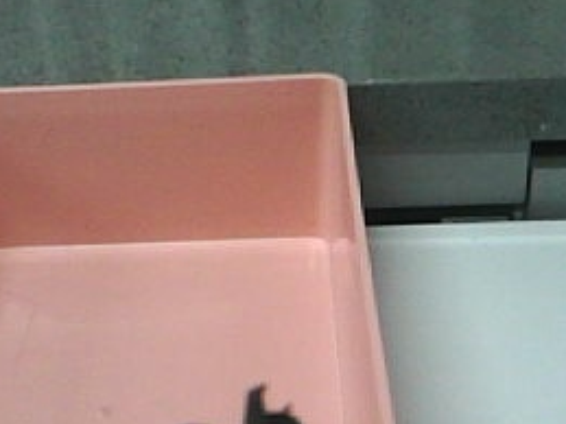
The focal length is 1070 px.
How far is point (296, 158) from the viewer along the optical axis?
58.9cm

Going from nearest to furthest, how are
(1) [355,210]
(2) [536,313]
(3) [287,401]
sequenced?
(1) [355,210], (3) [287,401], (2) [536,313]

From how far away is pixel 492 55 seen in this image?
61.3 centimetres

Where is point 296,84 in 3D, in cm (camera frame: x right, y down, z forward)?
(0.7, -6.7, 56.8)

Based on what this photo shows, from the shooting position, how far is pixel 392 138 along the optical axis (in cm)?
60.8

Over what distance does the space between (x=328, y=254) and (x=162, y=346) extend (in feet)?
0.382

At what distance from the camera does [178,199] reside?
1.969ft

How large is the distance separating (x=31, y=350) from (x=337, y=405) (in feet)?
0.513

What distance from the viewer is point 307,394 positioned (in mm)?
502

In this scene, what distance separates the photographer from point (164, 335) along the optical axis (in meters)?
0.542

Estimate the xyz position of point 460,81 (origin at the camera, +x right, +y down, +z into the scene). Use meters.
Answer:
(0.095, -0.070, 0.588)

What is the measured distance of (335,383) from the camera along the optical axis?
50.8cm

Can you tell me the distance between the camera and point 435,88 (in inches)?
23.21

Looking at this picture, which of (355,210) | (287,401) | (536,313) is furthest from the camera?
(536,313)

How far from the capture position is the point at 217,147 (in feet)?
1.915

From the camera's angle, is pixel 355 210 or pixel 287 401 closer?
pixel 355 210

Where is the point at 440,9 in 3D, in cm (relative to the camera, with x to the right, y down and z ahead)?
(9.8, -12.6, 68.1)

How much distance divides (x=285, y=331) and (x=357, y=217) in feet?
0.396

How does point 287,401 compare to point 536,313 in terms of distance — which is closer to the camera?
point 287,401

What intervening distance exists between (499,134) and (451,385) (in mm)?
161

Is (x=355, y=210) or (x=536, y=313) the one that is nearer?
(x=355, y=210)

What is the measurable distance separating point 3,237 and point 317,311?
0.190 m

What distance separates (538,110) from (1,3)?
363mm
